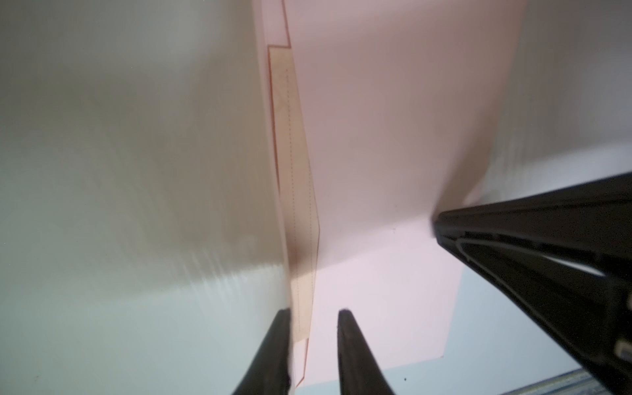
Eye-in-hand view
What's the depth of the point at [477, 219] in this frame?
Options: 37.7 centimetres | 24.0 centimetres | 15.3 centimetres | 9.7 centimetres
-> 9.7 centimetres
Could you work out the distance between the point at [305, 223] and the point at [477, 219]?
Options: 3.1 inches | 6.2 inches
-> 3.1 inches
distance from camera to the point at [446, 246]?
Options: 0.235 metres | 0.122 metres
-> 0.122 metres
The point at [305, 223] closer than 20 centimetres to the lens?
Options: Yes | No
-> Yes
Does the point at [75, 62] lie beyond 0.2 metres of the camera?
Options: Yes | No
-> No
